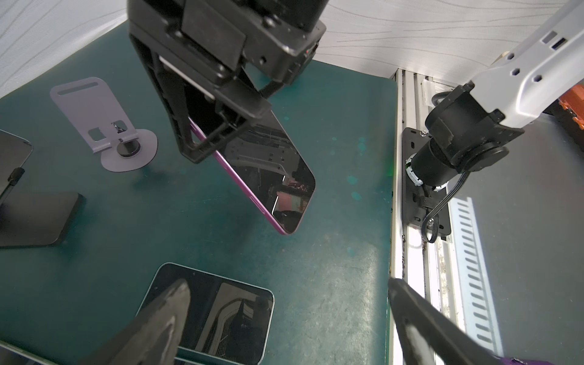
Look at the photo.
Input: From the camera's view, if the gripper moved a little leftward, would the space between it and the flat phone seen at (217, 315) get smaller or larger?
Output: smaller
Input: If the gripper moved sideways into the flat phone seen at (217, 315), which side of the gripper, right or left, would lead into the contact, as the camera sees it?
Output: left
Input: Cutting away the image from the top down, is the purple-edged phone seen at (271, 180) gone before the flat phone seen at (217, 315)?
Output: yes
